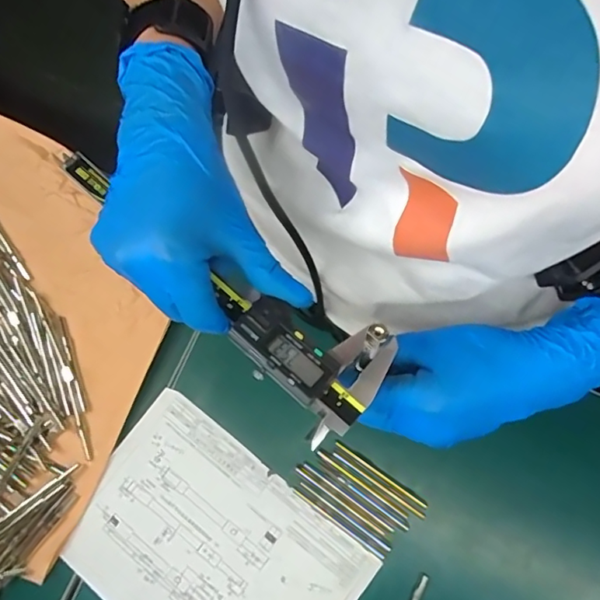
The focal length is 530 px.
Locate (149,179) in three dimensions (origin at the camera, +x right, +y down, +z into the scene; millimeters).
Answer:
(-75, -60, 266)

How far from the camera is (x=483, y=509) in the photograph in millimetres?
561

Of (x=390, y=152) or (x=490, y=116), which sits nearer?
(x=490, y=116)

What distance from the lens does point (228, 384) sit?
1.963 ft

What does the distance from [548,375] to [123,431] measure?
1.472 ft

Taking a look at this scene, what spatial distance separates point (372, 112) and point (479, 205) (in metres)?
0.060

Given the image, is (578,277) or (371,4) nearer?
(371,4)

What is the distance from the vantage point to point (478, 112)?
192 mm

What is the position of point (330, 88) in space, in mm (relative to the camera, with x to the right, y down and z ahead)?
(14, -96, 241)

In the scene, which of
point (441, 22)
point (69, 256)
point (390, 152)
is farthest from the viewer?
point (69, 256)

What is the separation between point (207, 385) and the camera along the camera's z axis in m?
0.596

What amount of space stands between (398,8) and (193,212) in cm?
12.7

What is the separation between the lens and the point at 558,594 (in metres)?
0.540

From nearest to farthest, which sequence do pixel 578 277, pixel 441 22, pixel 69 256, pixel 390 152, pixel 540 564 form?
pixel 441 22 < pixel 390 152 < pixel 578 277 < pixel 540 564 < pixel 69 256

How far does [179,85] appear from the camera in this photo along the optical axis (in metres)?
0.283

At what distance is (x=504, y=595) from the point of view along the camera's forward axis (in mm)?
539

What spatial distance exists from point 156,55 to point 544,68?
7.90 inches

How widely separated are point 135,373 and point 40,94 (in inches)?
54.10

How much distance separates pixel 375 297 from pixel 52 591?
476mm

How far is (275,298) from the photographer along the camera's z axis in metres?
0.285

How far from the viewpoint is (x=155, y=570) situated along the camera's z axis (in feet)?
1.826

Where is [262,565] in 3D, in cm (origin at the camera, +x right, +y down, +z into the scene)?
(-3.9, 27.6, 55.5)

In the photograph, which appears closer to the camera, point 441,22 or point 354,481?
point 441,22
